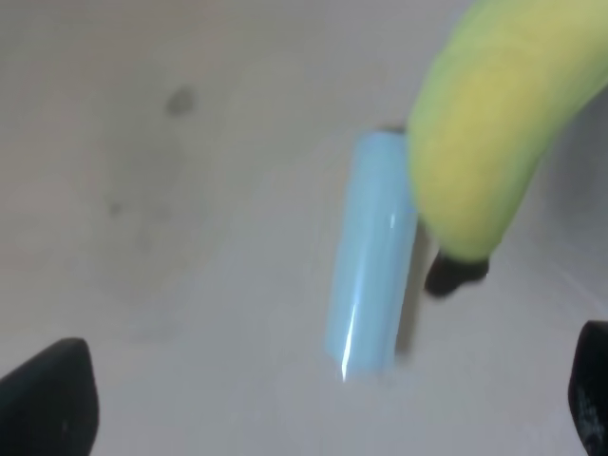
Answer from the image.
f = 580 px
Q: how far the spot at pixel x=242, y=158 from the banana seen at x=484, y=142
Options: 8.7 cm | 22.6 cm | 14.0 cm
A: 22.6 cm
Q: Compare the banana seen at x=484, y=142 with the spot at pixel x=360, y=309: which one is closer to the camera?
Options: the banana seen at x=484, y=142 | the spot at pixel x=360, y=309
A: the banana seen at x=484, y=142
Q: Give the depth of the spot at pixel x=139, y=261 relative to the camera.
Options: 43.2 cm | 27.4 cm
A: 43.2 cm
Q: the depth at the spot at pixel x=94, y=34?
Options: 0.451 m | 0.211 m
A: 0.451 m
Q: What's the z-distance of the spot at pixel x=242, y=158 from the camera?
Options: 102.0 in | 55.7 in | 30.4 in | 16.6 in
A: 16.6 in
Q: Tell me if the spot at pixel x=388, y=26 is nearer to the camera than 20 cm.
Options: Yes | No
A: No
